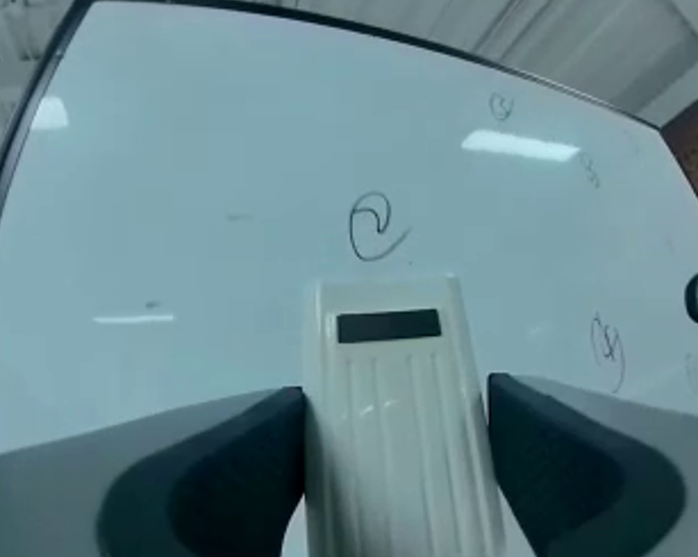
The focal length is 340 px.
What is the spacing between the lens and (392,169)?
0.28 m

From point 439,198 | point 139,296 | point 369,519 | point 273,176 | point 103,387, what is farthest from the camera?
point 439,198

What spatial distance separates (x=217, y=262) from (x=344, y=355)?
142 millimetres

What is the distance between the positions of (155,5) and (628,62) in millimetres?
2971

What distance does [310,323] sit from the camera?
0.10m

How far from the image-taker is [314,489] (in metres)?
0.09

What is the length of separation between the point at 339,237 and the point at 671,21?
9.695 feet

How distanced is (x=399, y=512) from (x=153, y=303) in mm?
168

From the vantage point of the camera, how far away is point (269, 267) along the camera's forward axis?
217mm

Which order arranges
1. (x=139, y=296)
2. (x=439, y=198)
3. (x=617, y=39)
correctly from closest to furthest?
1. (x=139, y=296)
2. (x=439, y=198)
3. (x=617, y=39)

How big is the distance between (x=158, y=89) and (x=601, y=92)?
121.65 inches

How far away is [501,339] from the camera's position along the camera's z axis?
0.844 feet

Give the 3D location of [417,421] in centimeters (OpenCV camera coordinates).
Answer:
(1.7, 3.7, 8.6)

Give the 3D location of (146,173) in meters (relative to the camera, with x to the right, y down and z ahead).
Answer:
(-0.136, -0.065, 0.208)

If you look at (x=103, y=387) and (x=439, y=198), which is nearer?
(x=103, y=387)

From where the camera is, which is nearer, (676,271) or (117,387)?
(117,387)

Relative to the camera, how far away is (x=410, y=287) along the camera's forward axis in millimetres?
98

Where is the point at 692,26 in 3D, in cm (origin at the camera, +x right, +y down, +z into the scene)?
(236.6, -168.1, 126.6)

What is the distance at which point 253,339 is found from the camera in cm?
20.0

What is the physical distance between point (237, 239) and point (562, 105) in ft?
1.79

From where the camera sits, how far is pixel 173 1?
0.26 metres

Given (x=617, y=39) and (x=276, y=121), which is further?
(x=617, y=39)

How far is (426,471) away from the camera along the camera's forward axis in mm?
82
